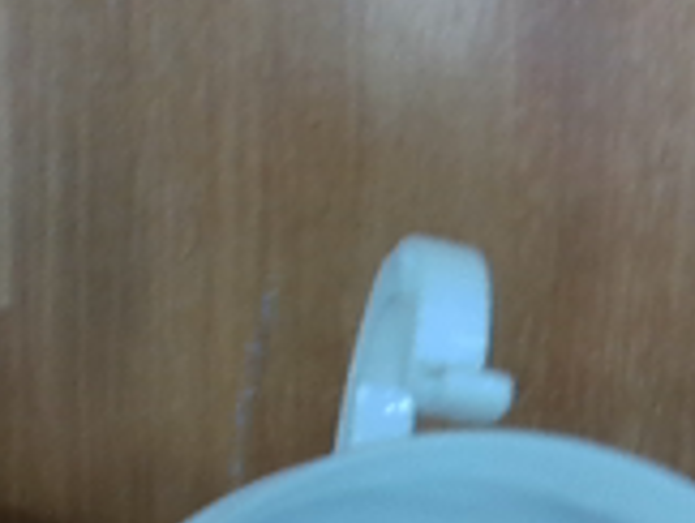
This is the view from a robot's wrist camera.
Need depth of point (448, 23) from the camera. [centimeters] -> 21cm
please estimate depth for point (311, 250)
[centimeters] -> 21cm
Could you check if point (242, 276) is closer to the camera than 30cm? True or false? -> true
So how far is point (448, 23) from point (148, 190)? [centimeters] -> 6cm
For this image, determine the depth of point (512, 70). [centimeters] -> 21cm
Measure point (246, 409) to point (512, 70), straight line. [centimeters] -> 7cm
